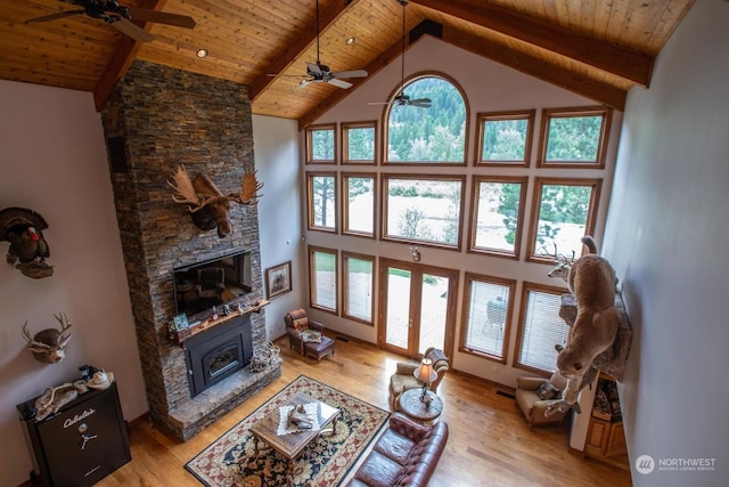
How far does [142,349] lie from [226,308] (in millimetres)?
1436

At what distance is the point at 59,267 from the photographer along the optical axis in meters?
4.79

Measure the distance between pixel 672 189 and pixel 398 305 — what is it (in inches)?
239

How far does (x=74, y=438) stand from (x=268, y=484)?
2.70 m

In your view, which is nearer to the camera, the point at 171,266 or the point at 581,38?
the point at 581,38

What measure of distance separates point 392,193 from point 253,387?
4.89m

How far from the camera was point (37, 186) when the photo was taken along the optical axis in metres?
4.48

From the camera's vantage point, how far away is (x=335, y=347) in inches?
330

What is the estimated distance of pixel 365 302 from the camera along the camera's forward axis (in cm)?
841

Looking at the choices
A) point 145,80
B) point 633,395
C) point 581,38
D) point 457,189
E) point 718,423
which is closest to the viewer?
point 718,423

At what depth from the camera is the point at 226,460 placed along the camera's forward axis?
17.0 ft

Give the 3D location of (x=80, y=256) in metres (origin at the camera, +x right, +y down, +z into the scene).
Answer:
(-4.17, 0.18, 4.97)

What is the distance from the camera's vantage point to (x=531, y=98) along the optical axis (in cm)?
572

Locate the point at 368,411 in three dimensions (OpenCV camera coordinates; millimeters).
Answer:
(73, 3081, 6230)

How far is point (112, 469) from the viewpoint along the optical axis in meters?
5.00

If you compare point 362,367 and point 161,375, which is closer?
point 161,375

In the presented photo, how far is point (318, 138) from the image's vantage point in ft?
27.3

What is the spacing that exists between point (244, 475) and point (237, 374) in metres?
2.08

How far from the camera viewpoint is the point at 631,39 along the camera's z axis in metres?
3.43

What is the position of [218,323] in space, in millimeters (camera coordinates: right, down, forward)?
(-2651, 1444, 6133)

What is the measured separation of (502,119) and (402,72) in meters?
2.21

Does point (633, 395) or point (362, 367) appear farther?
point (362, 367)

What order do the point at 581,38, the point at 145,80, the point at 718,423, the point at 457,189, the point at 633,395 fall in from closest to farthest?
the point at 718,423
the point at 633,395
the point at 581,38
the point at 145,80
the point at 457,189
